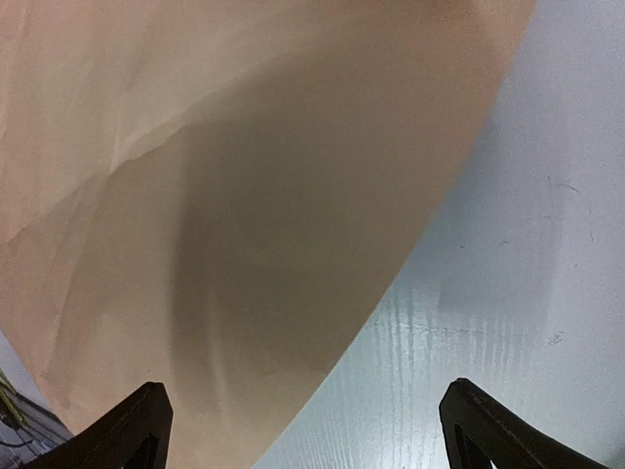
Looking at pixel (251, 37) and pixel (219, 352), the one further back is pixel (219, 352).
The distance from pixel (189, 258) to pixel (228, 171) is 1.8 inches.
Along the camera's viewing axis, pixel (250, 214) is 5.2 inches out.
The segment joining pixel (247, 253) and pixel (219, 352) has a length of 2.3 inches.
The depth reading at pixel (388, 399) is 5.4 inches.
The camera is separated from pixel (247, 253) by 5.4 inches.
